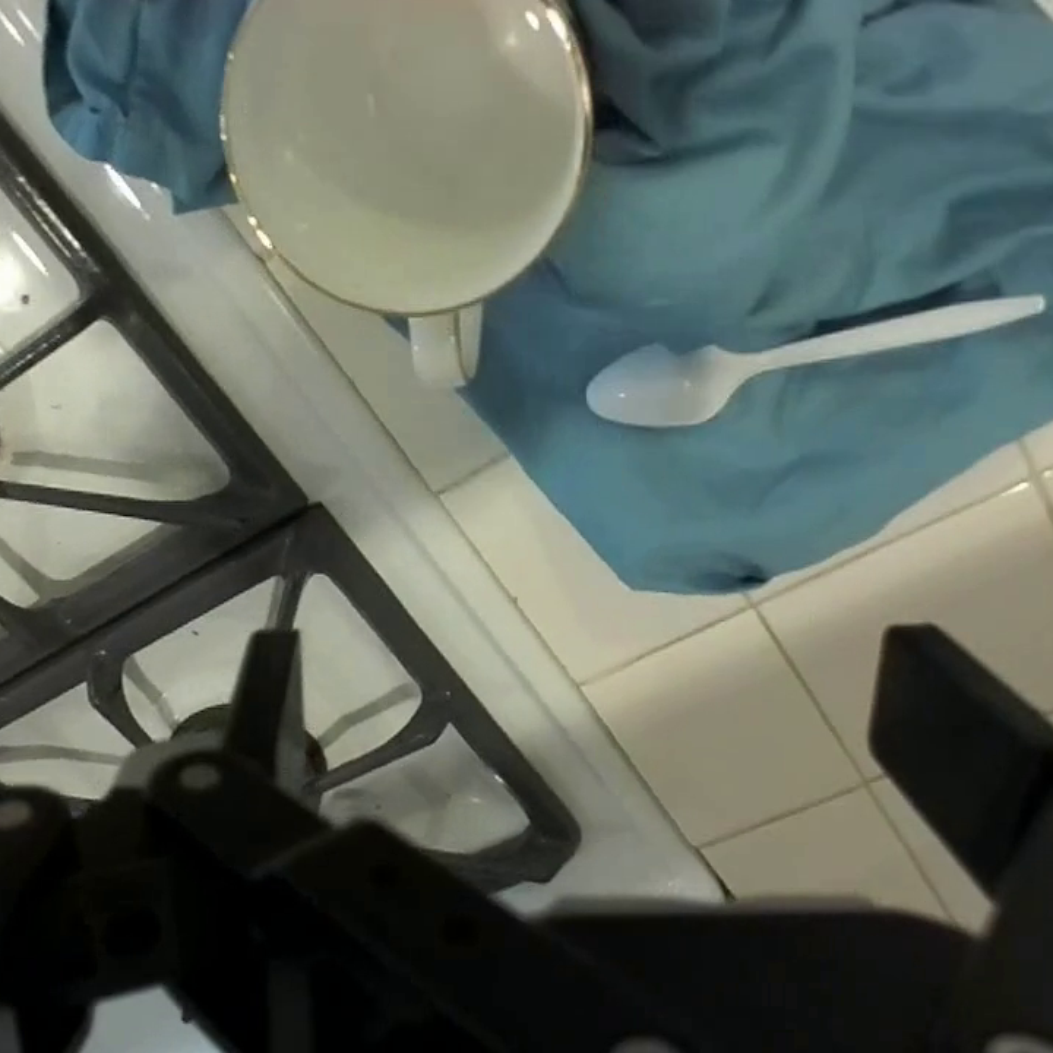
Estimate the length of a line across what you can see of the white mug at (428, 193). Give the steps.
Physical size ~ 8.7 cm
Opposite edges: (236, 193), (578, 193)
Size in pixels = 578 - 236 = 342 px
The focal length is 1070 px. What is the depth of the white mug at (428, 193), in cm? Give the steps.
Depth = focal length * physical size / size in pixels = 1070 * 8.7 / 342 = 27.2 cm
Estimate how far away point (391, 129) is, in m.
0.266
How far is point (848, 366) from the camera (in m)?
0.364
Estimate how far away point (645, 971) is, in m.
0.088
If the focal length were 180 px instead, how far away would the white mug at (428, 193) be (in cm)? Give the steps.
Depth = focal length * physical size / size in pixels = 180 * 8.7 / 342 = 4.6 cm
